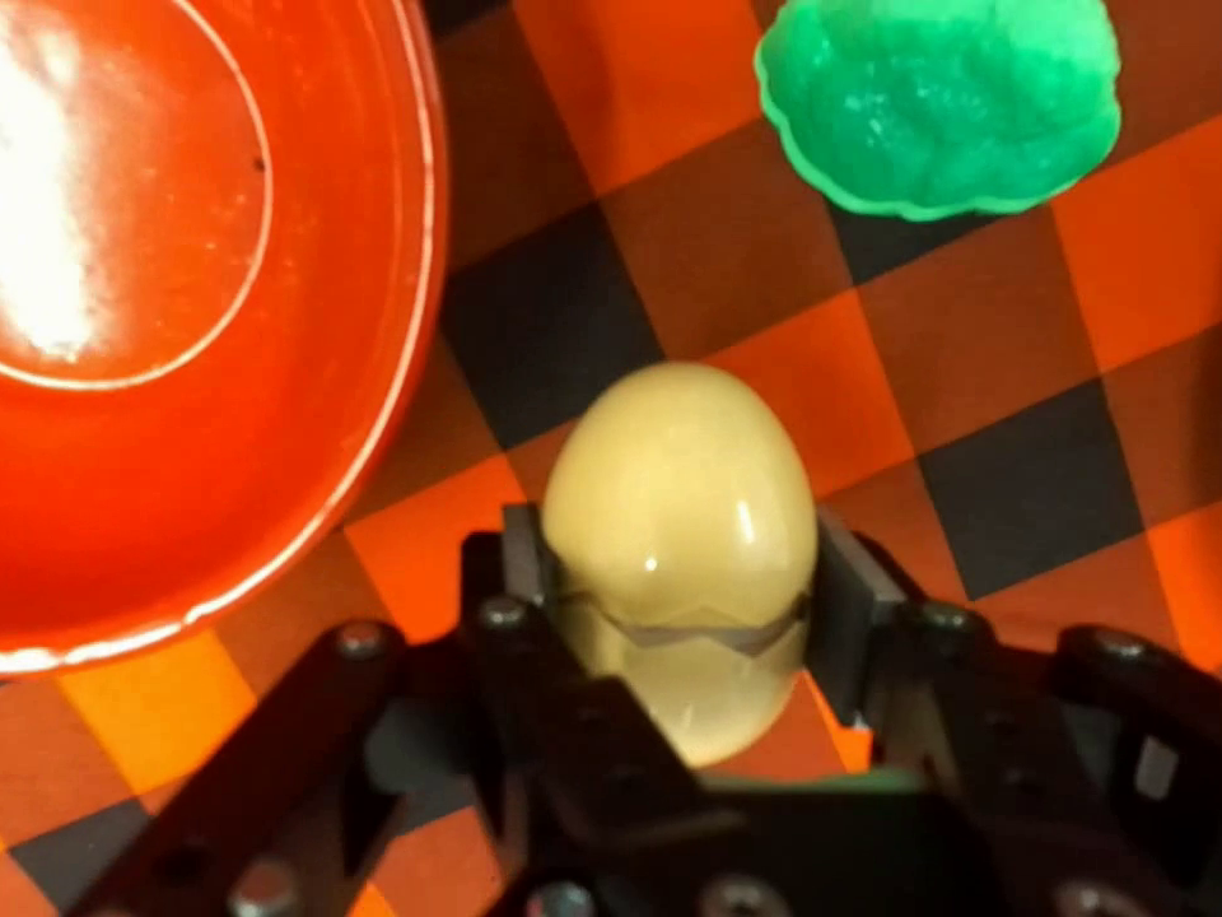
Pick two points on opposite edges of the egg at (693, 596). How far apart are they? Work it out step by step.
Real span: about 6.4 cm
Edges: (648, 366), (726, 759)
Span in pixels = sqrt((726 - 648)^2 + (759 - 366)^2) = 401 px
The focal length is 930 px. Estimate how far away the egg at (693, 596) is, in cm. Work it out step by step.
Distance from the camera = focal length * real span / span in pixels = 930 * 6.4 / 401 = 14.8 cm
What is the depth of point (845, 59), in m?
0.14
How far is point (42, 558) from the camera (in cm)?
18.3
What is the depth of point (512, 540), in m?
0.15
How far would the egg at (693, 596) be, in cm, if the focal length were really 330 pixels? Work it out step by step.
Distance from the camera = focal length * real span / span in pixels = 330 * 6.4 / 401 = 5.3 cm
